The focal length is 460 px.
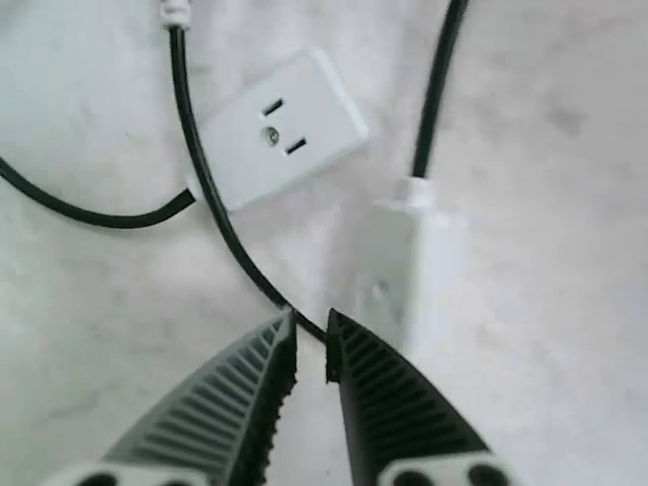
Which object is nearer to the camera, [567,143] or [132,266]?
[567,143]

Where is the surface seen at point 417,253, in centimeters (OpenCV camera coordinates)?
(2.9, 0.5, 13.1)

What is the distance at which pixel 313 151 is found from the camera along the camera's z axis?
112 millimetres

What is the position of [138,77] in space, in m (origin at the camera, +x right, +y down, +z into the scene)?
(-0.051, -0.046, 0.132)

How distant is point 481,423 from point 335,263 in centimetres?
6.8

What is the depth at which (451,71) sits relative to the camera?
0.117 meters

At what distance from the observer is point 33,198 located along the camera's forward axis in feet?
0.474

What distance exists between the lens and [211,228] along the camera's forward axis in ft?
0.461

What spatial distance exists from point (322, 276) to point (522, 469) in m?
0.090

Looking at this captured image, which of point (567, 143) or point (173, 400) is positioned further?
point (567, 143)

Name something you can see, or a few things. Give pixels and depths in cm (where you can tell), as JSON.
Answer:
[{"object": "white outlet socket", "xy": [281, 135], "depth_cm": 11.4}, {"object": "white plug", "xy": [414, 267], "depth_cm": 13.2}, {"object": "black cable", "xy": [208, 186]}]

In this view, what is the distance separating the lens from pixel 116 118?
0.137m

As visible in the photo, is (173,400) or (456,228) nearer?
(173,400)

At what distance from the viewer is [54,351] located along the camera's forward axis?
16.3 cm

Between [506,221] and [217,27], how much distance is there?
0.309 feet

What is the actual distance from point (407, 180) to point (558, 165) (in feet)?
0.126

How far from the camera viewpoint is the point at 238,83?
12.8cm

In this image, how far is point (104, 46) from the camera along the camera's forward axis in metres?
0.131
